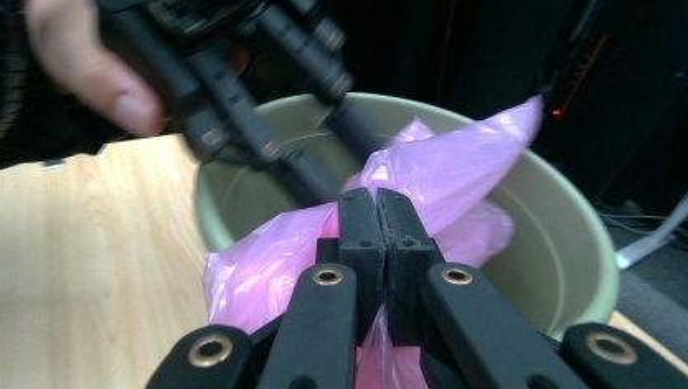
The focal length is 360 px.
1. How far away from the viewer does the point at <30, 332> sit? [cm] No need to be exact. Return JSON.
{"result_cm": 29}
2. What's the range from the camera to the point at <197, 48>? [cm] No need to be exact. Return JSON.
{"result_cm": 14}
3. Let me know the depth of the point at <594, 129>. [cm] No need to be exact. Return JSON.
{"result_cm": 156}
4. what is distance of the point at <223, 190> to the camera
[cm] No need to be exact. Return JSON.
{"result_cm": 20}
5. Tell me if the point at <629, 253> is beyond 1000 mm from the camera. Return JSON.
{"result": true}
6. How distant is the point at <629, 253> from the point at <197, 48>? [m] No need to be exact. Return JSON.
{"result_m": 1.83}
